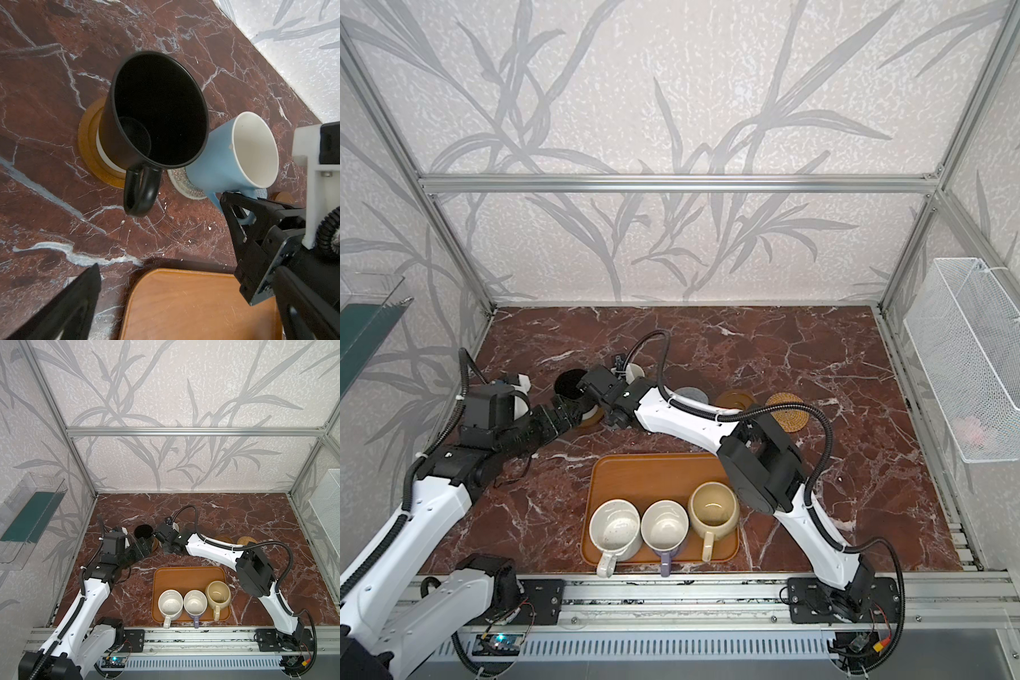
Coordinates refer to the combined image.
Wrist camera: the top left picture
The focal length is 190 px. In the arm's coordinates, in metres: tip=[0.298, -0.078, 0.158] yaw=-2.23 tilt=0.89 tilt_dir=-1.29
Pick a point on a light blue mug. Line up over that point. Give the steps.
Light blue mug: at (221, 159)
Where the gripper would land: (105, 244)
Error right in the image ≈ 0.088 m
Error up in the image ≈ 0.084 m
Image right, in the arm's axes = (cos(yaw), sin(yaw)) = (cos(-2.23), sin(-2.23)) = (-0.612, -0.790)
Image up, in the arm's axes = (-sin(yaw), cos(yaw)) = (0.790, -0.612)
Move = error right * image right + error up * image up = 0.088 * (-0.612, -0.790) + 0.084 * (0.790, -0.612) = (0.013, -0.121) m
Target = tip + move = (0.298, -0.078) + (0.013, -0.121) = (0.311, -0.199) m
Distance to move = sqrt(0.013^2 + (-0.121)^2) = 0.122 m
Lined up before the move (within 0.02 m)? 0.122 >= 0.02, so no
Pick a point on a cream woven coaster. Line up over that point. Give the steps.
Cream woven coaster: at (180, 185)
Where the gripper would land: (105, 244)
Error right in the image ≈ 0.093 m
Error up in the image ≈ 0.067 m
Image right, in the arm's axes = (cos(yaw), sin(yaw)) = (cos(-2.23), sin(-2.23)) = (-0.612, -0.790)
Image up, in the arm's axes = (-sin(yaw), cos(yaw)) = (0.790, -0.612)
Move = error right * image right + error up * image up = 0.093 * (-0.612, -0.790) + 0.067 * (0.790, -0.612) = (-0.004, -0.114) m
Target = tip + move = (0.298, -0.078) + (-0.004, -0.114) = (0.294, -0.192) m
Distance to move = sqrt((-0.004)^2 + (-0.114)^2) = 0.114 m
Lined up before the move (within 0.02 m)? 0.114 >= 0.02, so no
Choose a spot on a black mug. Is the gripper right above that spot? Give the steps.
Black mug: at (159, 118)
Where the gripper would land: (105, 244)
Error right in the image ≈ 0.035 m
Error up in the image ≈ 0.130 m
Image right, in the arm's axes = (cos(yaw), sin(yaw)) = (cos(-2.23), sin(-2.23)) = (-0.612, -0.790)
Image up, in the arm's axes = (-sin(yaw), cos(yaw)) = (0.790, -0.612)
Move = error right * image right + error up * image up = 0.035 * (-0.612, -0.790) + 0.130 * (0.790, -0.612) = (0.081, -0.107) m
Target = tip + move = (0.298, -0.078) + (0.081, -0.107) = (0.379, -0.185) m
Distance to move = sqrt(0.081^2 + (-0.107)^2) = 0.134 m
Lined up (within 0.02 m)? 0.134 >= 0.02, so no
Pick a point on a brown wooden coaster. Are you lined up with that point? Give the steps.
Brown wooden coaster: at (89, 140)
Where the gripper would land: (105, 244)
Error right in the image ≈ -0.028 m
Error up in the image ≈ 0.103 m
Image right, in the arm's axes = (cos(yaw), sin(yaw)) = (cos(-2.23), sin(-2.23)) = (-0.612, -0.790)
Image up, in the arm's axes = (-sin(yaw), cos(yaw)) = (0.790, -0.612)
Move = error right * image right + error up * image up = -0.028 * (-0.612, -0.790) + 0.103 * (0.790, -0.612) = (0.099, -0.041) m
Target = tip + move = (0.298, -0.078) + (0.099, -0.041) = (0.397, -0.119) m
Distance to move = sqrt(0.099^2 + (-0.041)^2) = 0.107 m
Lined up (within 0.02 m)? 0.107 >= 0.02, so no
